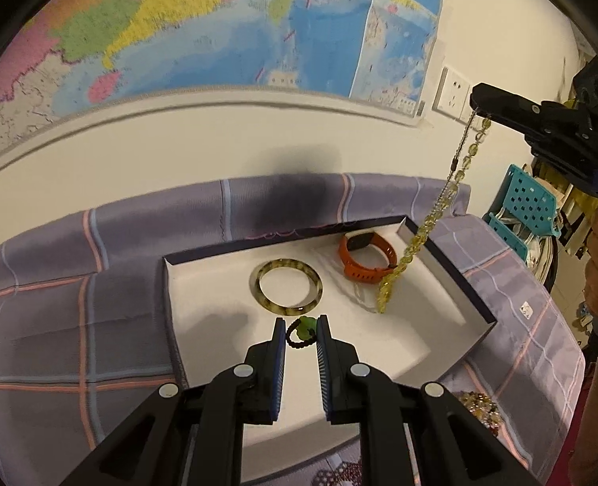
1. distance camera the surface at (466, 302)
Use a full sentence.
Along the camera's viewing axis, the surface at (466, 302) is 9.2 inches out.
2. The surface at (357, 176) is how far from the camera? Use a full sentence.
The estimated depth of the surface at (357, 176) from the camera is 13.7 inches.
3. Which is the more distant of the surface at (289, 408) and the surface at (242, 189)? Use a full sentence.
Depth comparison of the surface at (289, 408) and the surface at (242, 189): the farther is the surface at (242, 189).
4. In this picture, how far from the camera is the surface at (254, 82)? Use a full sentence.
Looking through the camera, the surface at (254, 82) is about 8.4 inches away.
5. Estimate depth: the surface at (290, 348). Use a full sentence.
The z-distance from the camera to the surface at (290, 348) is 7.1 inches.
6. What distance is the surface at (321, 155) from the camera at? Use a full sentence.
The camera sees the surface at (321, 155) at a depth of 12.4 inches.
